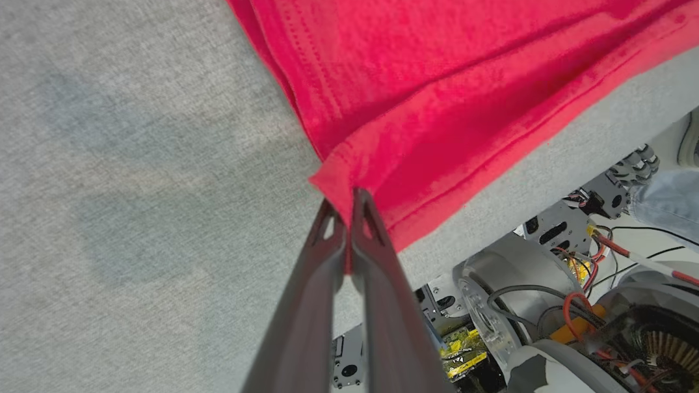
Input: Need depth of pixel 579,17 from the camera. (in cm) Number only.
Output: 15.0
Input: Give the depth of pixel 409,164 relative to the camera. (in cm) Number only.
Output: 14.7
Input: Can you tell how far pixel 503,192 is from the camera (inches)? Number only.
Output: 7.8
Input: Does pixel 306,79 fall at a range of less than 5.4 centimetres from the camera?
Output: No.
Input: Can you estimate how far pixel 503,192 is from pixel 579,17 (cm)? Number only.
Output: 9.9
